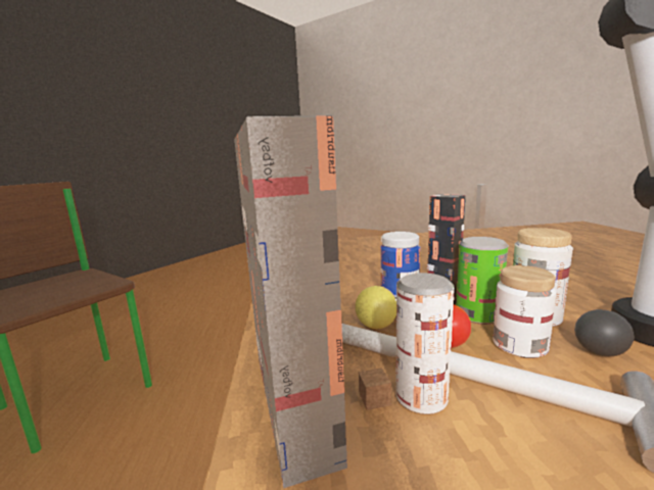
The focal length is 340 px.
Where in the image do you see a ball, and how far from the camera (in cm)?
(376, 307), 47.8 cm

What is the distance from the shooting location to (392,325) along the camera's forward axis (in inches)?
20.41

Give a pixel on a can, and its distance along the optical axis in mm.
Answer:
(480,277), 487 mm

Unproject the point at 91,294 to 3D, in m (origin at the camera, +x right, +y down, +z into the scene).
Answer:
(-0.845, 0.178, 1.209)

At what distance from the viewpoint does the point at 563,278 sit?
0.467 m

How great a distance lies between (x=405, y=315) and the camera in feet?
1.045

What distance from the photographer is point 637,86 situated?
15.78 inches

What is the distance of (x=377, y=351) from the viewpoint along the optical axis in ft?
1.437

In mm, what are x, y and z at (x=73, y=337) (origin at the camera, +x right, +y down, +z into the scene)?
(-1406, 512, 1865)

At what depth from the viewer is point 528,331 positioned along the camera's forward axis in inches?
15.95

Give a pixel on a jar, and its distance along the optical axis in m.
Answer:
[524, 310], 0.401 m

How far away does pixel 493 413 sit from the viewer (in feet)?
1.096

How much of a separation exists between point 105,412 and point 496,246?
1.482 m

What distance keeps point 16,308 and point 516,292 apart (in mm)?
1447

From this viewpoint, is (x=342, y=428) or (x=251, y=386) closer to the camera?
(x=342, y=428)

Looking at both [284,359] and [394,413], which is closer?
[284,359]

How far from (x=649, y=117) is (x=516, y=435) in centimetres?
39.6

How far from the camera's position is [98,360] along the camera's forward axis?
1624mm

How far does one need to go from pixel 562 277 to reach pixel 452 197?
0.186 m

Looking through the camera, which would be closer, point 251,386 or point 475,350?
point 251,386
